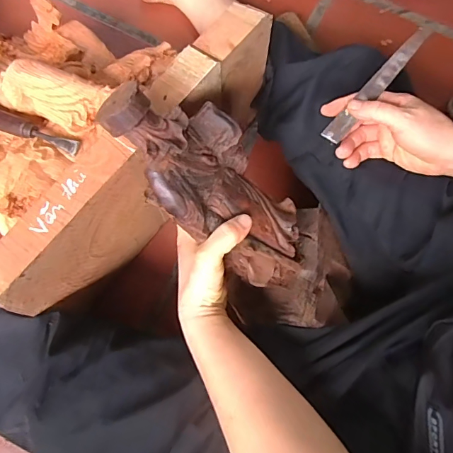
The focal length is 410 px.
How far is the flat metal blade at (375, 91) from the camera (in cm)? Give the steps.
Endpoints: (427, 27), (328, 140)
Actual size ~ 15.8 cm
Size in pixels = sqrt((427 - 328)**2 + (140 - 27)**2) = 150 px
Depth = focal length * actual size / size in pixels = 410 * 15.8 / 150 = 43.2 cm
